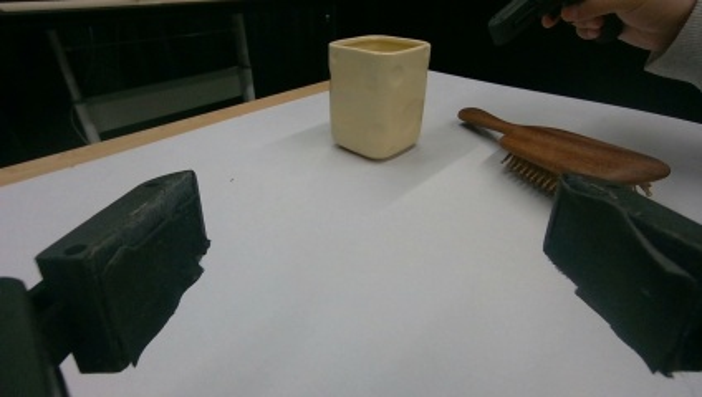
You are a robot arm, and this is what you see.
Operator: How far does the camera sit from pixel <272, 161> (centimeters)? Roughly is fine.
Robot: Approx. 38cm
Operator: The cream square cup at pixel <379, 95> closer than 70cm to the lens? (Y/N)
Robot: Y
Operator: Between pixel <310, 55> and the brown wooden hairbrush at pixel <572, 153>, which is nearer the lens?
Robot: The brown wooden hairbrush at pixel <572, 153>
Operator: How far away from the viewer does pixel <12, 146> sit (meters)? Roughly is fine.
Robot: Approx. 1.24m
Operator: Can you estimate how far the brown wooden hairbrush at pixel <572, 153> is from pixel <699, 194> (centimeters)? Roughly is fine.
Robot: Approx. 14cm
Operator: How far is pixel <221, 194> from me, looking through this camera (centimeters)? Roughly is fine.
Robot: Approx. 32cm
